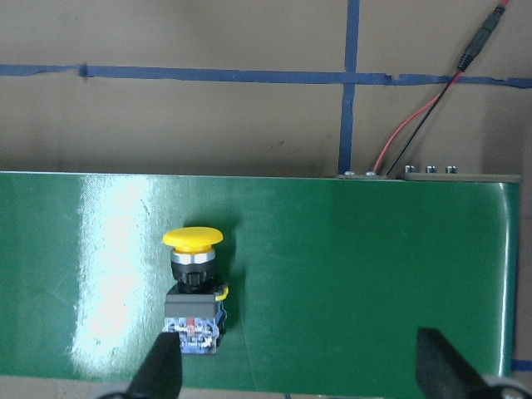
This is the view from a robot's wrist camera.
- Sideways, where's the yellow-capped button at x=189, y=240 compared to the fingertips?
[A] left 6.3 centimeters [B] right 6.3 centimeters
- A
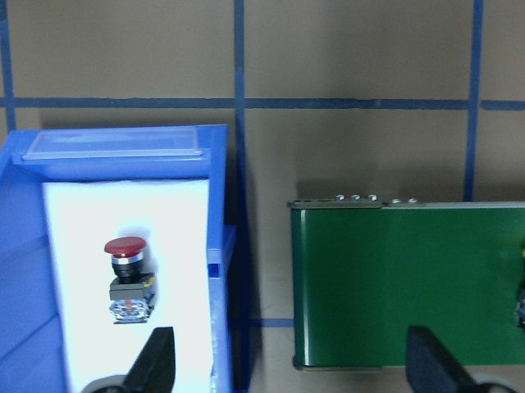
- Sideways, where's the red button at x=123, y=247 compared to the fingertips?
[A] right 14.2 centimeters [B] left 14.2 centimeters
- B
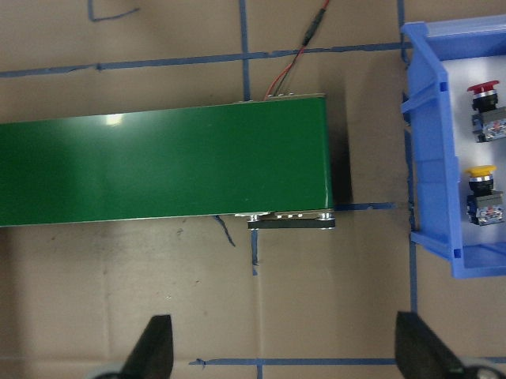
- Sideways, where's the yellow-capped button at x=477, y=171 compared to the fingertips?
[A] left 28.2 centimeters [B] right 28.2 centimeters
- B
